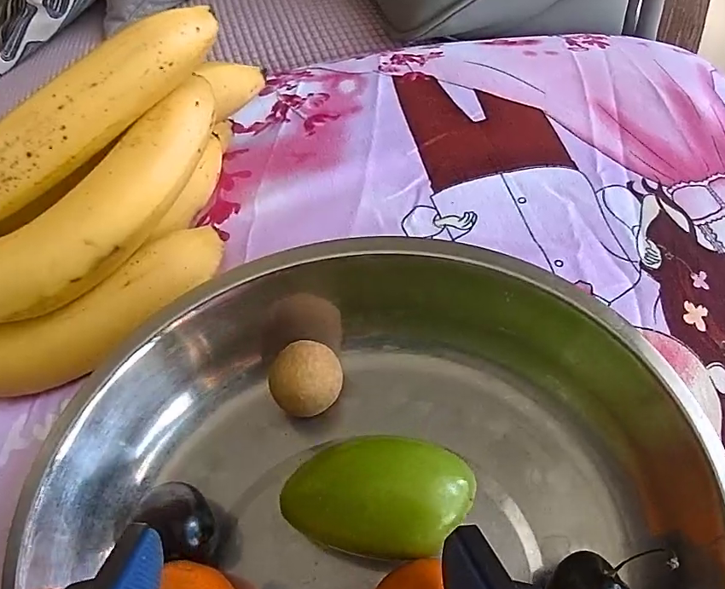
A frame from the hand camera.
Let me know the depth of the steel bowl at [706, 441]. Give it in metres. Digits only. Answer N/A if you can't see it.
0.132
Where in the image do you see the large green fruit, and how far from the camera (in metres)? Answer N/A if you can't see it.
[378, 496], 0.134 meters
